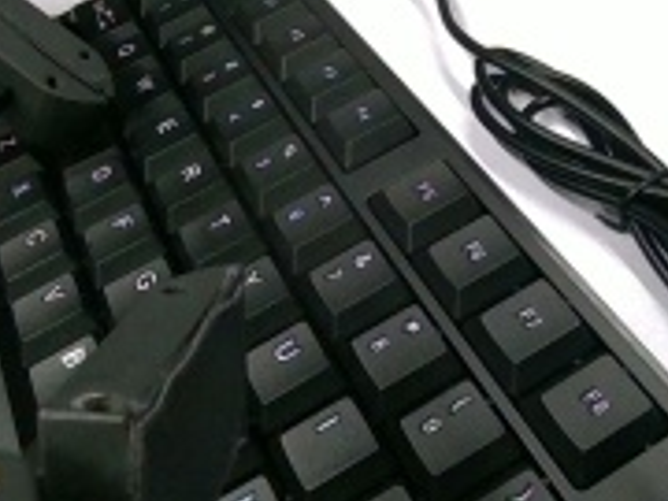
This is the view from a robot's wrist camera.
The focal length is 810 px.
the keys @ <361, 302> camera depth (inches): 6.0
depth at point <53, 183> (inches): 8.1
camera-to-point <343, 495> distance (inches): 5.3
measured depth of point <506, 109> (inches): 7.5
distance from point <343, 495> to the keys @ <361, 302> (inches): 1.4
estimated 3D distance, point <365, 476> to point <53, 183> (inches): 4.6
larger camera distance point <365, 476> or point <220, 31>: point <220, 31>
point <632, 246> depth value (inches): 6.7
